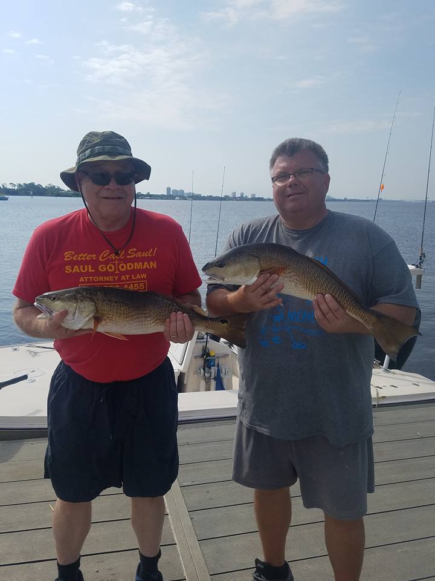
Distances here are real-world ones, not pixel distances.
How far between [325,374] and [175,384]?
37.0 inches

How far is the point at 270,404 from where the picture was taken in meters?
2.48

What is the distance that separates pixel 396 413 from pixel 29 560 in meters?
3.95

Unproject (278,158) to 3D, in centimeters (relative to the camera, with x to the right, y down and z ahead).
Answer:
(36, -79, 258)

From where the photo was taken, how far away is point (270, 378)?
98.4 inches

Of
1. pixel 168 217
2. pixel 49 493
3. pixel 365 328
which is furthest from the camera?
pixel 49 493

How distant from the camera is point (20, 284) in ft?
8.29

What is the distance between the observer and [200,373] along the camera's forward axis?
696 centimetres

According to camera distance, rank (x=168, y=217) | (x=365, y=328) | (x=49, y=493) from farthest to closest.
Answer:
(x=49, y=493), (x=168, y=217), (x=365, y=328)

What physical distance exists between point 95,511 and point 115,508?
0.15 meters

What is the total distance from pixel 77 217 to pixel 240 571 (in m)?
2.47

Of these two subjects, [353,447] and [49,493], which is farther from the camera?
[49,493]

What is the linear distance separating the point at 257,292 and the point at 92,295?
925 mm

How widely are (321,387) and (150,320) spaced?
1045mm

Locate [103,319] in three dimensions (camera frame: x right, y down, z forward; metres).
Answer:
(-0.65, 0.17, 2.45)

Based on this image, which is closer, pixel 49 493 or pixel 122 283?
pixel 122 283

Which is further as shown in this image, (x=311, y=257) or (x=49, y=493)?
(x=49, y=493)

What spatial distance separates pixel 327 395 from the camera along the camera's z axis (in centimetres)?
237

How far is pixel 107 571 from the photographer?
2.75 meters

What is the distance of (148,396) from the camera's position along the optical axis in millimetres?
2557

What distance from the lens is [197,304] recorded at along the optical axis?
9.16ft

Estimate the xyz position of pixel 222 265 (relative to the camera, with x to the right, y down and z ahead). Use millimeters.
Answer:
(31, -148, 2592)

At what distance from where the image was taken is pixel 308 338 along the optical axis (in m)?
2.42
